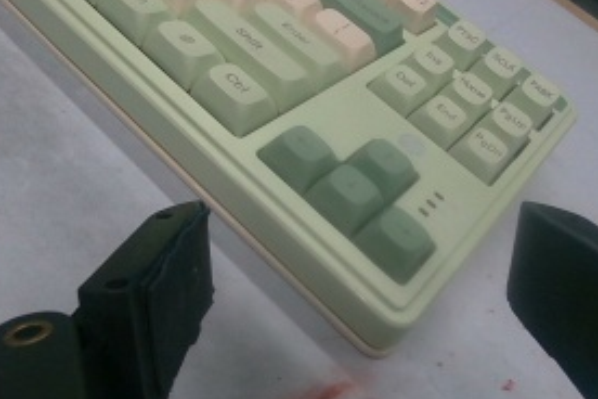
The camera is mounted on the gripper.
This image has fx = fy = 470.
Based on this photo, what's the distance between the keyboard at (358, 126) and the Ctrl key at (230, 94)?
Looks like 4.4 cm.
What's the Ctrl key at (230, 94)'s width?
About 2.3 cm across.
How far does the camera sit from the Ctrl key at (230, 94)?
Close to 14.2 cm.
